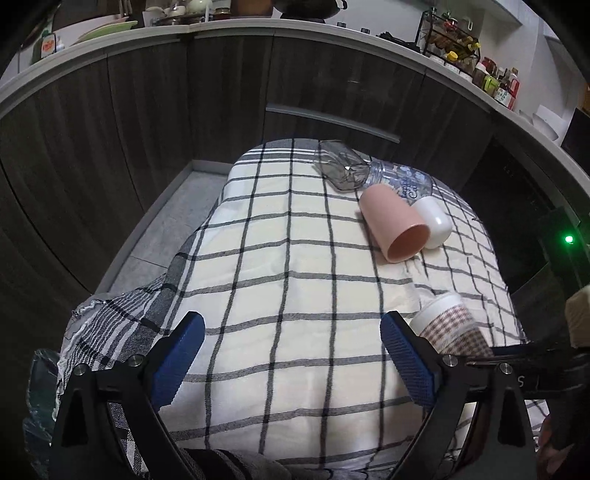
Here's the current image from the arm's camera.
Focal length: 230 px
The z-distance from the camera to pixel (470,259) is 335 mm.
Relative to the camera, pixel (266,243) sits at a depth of 288 mm.
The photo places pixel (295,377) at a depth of 192 mm.
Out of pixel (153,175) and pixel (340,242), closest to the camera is pixel (340,242).
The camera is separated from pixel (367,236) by 327 mm.
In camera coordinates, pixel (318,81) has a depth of 694 mm.
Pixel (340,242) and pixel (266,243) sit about 104 mm from each other.
